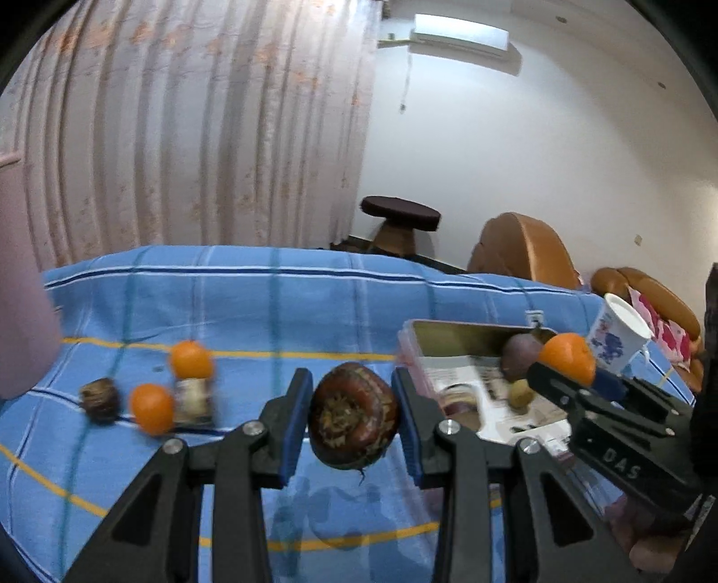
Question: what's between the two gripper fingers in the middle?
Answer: a roundish, shiny brown item

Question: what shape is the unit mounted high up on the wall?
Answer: It's a long, horizontal box shape.

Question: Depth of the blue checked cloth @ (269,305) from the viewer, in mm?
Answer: 242 millimeters

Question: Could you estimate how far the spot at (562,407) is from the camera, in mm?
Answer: 112 millimeters

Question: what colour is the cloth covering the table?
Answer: mostly blue

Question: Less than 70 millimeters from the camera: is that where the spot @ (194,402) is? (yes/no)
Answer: no

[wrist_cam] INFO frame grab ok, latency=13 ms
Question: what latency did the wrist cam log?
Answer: The log shows a latency of 13 ms.

